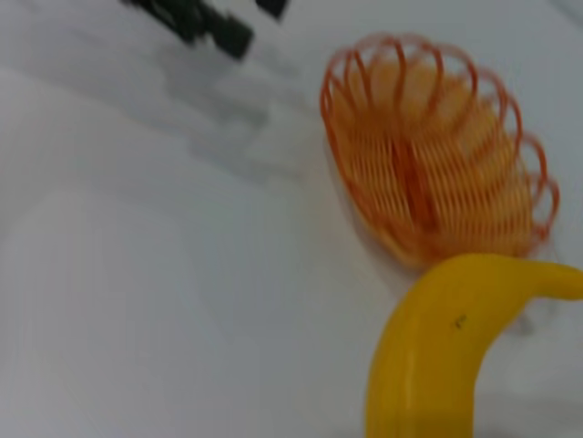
(1) The basket at (435, 163) is further than point (487, 399) by how much?
Solution: 9.0 centimeters
(2) Of point (562, 234) and point (47, 381), which is a longer way from the camera?
Solution: point (562, 234)
(3) how far is it point (47, 381) to the basket at (435, 163)
Solution: 25.7 centimeters
